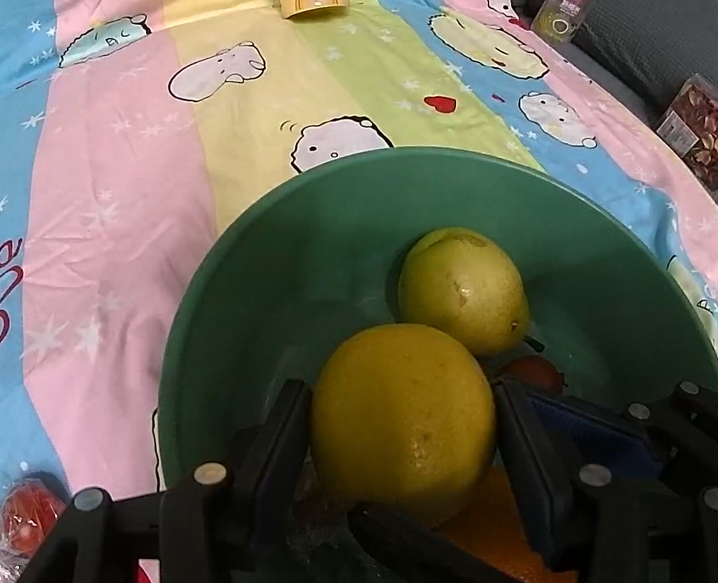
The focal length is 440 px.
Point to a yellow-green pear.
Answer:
(464, 291)

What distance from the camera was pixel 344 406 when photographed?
0.101 meters

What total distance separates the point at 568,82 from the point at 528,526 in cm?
52.1

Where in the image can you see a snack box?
(707, 135)

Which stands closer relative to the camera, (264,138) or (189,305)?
(189,305)

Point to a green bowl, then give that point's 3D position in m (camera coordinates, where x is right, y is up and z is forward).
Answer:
[238, 287], at (-0.040, 0.001, 0.139)

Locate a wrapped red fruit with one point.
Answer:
[30, 517]

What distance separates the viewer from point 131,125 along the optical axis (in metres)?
0.255

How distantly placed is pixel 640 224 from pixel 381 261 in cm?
25.1

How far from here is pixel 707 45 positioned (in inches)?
14.66

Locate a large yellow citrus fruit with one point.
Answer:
[404, 421]

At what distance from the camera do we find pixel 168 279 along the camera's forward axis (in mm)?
177

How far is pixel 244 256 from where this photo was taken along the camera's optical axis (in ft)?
0.449

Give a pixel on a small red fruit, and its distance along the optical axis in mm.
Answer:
(539, 372), 180 mm

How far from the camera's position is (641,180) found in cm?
34.4

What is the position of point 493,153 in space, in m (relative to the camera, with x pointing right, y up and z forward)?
(0.099, 0.103, 0.301)

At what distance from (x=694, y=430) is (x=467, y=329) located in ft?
0.319

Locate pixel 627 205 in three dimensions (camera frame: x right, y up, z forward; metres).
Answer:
(0.228, 0.074, 0.314)

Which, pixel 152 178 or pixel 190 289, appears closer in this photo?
pixel 190 289

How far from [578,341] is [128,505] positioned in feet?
0.691

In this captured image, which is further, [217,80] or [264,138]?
[217,80]

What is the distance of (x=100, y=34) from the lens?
1.078 ft

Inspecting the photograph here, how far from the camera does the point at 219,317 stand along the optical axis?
0.130 m
